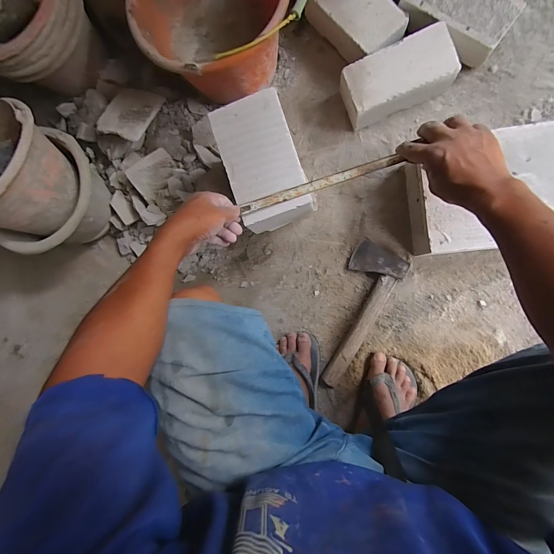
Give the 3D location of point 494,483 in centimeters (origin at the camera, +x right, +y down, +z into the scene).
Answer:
(22.6, 21.5, 30.9)

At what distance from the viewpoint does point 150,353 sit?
0.31 metres

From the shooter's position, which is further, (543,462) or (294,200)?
(294,200)

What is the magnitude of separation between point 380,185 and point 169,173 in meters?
0.47

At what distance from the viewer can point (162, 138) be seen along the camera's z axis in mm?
696

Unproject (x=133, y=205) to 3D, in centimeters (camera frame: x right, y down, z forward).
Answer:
(-33.2, -16.5, 68.8)

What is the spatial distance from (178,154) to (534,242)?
0.69 metres

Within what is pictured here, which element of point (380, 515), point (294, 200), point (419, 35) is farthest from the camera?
point (419, 35)

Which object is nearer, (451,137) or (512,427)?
(512,427)

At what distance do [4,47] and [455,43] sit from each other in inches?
32.73

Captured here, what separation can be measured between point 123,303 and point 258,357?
0.18 metres

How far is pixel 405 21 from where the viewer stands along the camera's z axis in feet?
1.85

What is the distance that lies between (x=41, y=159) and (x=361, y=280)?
2.132ft

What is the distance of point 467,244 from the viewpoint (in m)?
0.52

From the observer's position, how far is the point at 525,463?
0.29 m

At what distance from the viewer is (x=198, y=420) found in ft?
1.15

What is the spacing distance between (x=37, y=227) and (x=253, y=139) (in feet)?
1.55

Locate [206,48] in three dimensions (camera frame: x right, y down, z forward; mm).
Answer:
(-147, -477, 624)

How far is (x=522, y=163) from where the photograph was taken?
1.649 feet

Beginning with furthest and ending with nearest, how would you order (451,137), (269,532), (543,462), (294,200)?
(294,200) → (451,137) → (543,462) → (269,532)

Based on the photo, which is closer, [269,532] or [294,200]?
[269,532]

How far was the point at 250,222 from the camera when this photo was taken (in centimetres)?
49.2

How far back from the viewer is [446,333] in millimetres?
605
